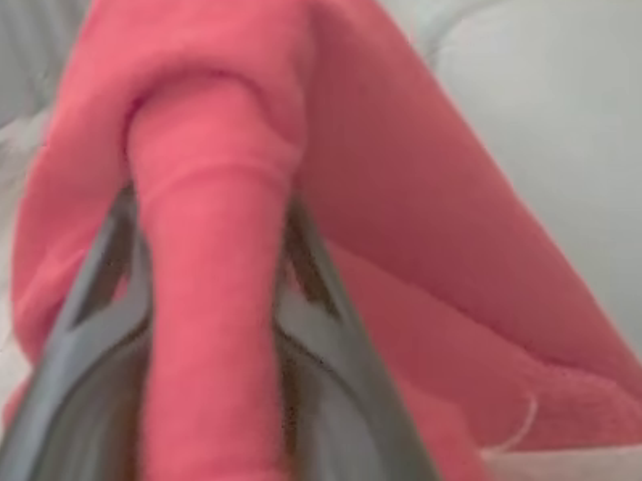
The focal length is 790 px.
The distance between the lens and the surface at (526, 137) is 3 feet.
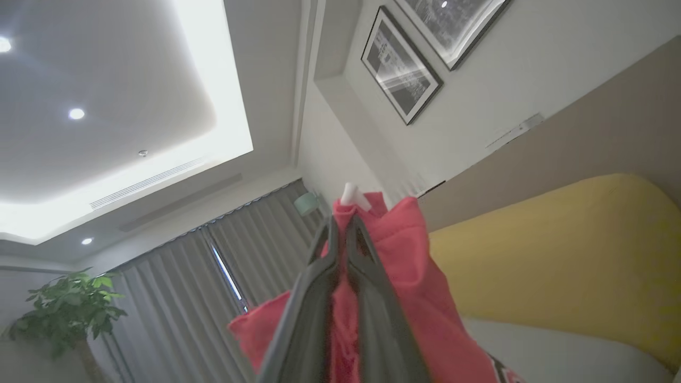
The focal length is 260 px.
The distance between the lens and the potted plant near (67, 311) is 7 feet.
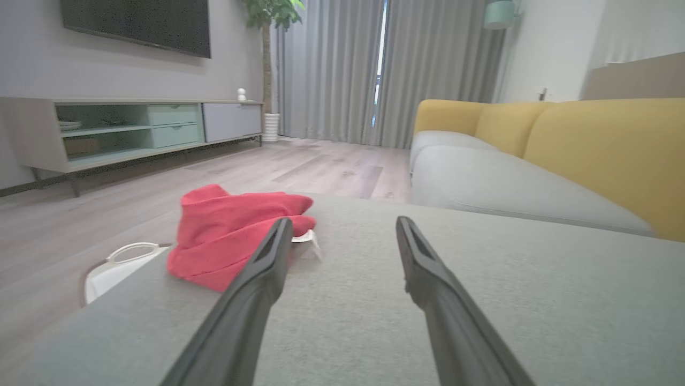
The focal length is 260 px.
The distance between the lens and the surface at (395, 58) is 11 feet.
